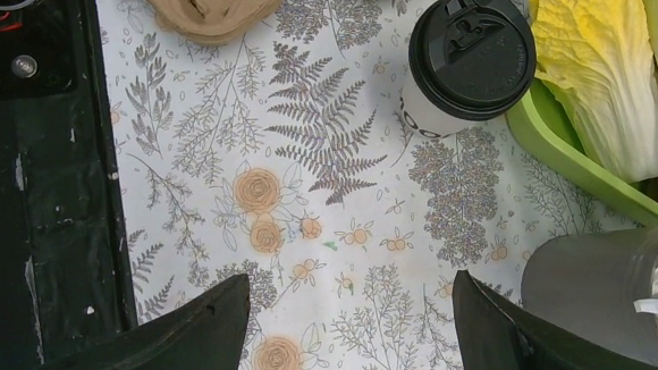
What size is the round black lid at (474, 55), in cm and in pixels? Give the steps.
Actual span: about 8.6 cm
Endpoints: (428, 9), (518, 99)
Span in the image = sqrt((518 - 428)^2 + (99 - 9)^2) = 127 px
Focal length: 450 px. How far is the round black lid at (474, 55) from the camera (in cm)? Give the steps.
Distance = focal length * actual span / span in the image = 450 * 8.6 / 127 = 30.5 cm
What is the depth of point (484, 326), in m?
0.116
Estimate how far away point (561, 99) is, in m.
0.383
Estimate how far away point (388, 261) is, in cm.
39.7
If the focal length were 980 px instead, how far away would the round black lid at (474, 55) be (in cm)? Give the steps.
Distance = focal length * actual span / span in the image = 980 * 8.6 / 127 = 66.4 cm
